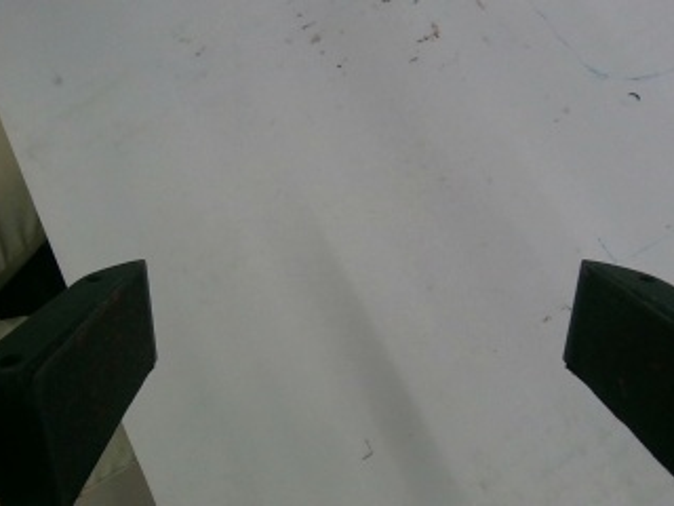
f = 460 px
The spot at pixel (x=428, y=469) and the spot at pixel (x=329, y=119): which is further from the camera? spot at pixel (x=329, y=119)
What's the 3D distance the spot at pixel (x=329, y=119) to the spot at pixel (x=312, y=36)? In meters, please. 0.054
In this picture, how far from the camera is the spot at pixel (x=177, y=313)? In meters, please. 0.232
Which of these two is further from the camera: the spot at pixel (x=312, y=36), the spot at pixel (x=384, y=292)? spot at pixel (x=312, y=36)
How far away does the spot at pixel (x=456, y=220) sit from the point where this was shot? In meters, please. 0.238
